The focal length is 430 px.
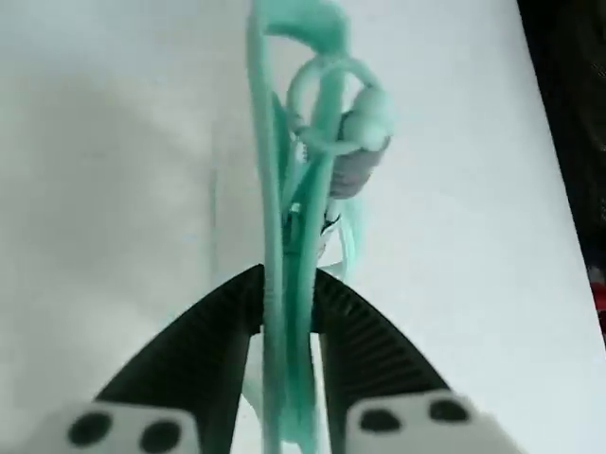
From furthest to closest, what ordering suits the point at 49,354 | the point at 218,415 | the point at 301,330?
the point at 49,354 > the point at 301,330 > the point at 218,415

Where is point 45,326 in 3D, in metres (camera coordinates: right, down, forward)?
(-0.156, 0.066, 0.268)

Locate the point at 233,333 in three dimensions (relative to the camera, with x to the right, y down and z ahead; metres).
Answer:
(-0.016, 0.028, 0.107)

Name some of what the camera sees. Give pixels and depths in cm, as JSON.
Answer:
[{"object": "pouch", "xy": [283, 235], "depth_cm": 13.4}]

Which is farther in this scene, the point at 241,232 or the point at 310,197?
the point at 241,232

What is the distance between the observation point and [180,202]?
30.9cm

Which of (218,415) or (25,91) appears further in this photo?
(25,91)

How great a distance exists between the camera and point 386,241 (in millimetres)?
372

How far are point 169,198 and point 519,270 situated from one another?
1.112 feet

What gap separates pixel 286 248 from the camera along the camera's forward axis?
5.26 inches

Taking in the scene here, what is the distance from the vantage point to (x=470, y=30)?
1.375 ft

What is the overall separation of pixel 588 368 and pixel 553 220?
16.3cm

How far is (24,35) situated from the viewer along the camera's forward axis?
273mm

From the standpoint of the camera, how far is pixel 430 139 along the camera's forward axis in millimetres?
396

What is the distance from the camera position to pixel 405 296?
1.234 feet

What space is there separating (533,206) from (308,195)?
38.6cm

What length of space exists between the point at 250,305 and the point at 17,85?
244 millimetres

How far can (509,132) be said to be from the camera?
431 mm
